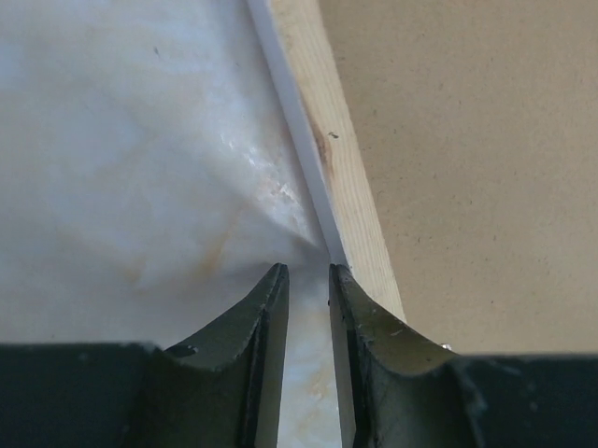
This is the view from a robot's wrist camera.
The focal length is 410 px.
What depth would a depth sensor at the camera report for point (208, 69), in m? 0.129 metres.
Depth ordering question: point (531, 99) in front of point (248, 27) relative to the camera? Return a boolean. False
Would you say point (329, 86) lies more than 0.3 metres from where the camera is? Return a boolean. False
